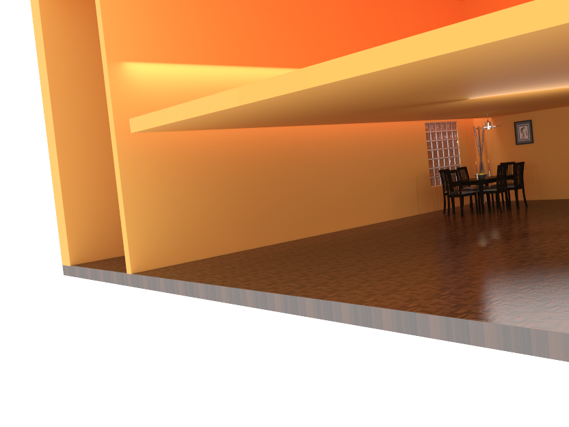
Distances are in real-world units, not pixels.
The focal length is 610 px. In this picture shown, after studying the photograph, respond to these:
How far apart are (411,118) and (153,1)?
440cm

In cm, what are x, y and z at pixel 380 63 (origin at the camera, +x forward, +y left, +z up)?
(422, -67, 105)

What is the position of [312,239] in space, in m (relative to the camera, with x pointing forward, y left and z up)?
(9.25, -0.43, -0.39)

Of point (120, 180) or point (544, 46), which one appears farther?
point (120, 180)

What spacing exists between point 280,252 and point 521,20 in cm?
516

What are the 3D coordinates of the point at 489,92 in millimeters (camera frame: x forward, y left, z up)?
(6699, -2278, 1350)

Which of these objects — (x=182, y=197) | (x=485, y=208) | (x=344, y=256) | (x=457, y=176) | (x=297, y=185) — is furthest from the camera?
(x=485, y=208)

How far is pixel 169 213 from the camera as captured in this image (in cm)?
797

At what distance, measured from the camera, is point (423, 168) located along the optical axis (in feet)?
37.7

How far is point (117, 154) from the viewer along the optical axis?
752 cm

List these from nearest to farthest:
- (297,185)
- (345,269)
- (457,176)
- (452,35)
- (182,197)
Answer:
1. (452,35)
2. (345,269)
3. (182,197)
4. (297,185)
5. (457,176)

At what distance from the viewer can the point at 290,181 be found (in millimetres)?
9339

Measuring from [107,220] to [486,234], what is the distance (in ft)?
18.5

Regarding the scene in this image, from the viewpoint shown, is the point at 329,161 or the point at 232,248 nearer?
the point at 232,248

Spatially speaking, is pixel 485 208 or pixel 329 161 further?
pixel 485 208

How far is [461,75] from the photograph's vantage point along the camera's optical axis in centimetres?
500

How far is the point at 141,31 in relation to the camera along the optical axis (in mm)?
7738

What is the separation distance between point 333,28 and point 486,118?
4.26m

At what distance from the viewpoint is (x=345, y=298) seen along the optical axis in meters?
4.94

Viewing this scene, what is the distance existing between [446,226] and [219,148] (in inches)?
141

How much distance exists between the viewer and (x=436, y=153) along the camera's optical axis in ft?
38.7

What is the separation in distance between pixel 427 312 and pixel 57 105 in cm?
691

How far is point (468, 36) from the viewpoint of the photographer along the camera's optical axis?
3.68m
